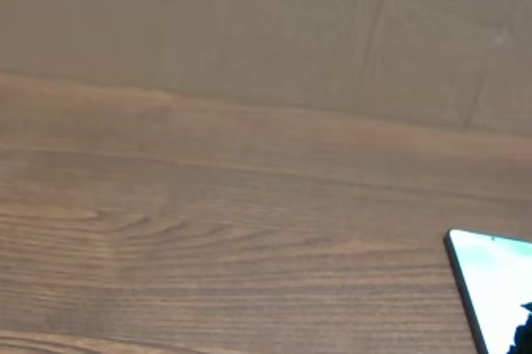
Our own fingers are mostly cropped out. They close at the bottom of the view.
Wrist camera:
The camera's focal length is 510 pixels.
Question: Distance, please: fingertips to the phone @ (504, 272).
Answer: Close to 35.4 cm.

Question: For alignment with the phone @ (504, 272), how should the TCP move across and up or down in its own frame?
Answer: It's 20.3 cm to the right and 16.7 cm down in the gripper's frame.

